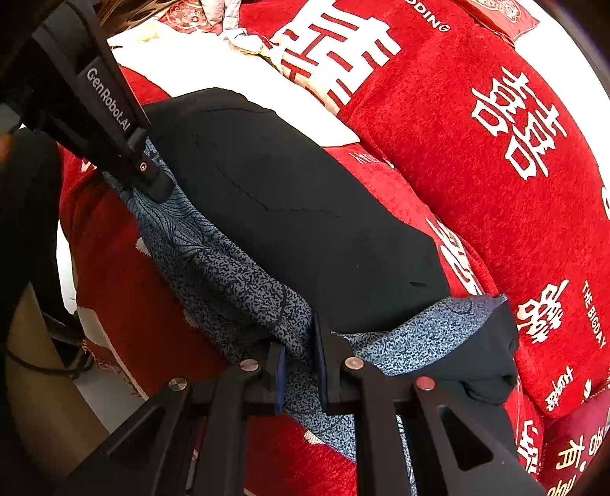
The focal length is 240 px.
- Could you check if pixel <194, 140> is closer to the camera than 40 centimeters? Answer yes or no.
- Yes.
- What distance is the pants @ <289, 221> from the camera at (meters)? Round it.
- About 0.15 meters.
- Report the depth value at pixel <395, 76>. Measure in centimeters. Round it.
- About 34 centimeters.
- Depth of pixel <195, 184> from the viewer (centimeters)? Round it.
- About 14 centimeters.
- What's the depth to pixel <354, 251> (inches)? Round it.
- About 6 inches.
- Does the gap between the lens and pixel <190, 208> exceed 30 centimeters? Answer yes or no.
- No.
